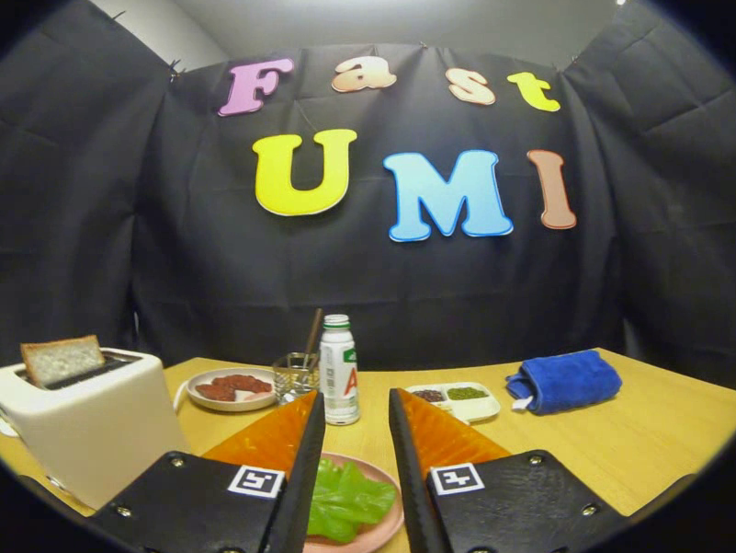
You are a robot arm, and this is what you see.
(1) Camera-to-point 383,205 range? Give it in cm. Answer in JSON.
Solution: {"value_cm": 79.2}
(2) Depth reading at point 323,97? Give it in cm. Answer in JSON.
Solution: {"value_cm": 82.7}
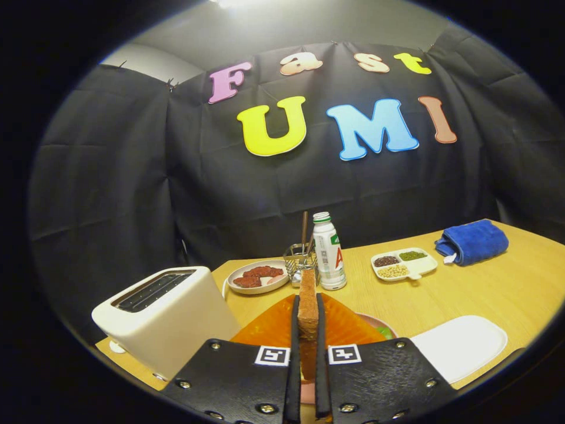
(3) Camera-to-point 278,209 range? Give it in cm. Answer in JSON.
Solution: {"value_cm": 78.9}
(4) Depth reading at point 167,278? Give it in cm. Answer in JSON.
Solution: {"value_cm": 25.5}
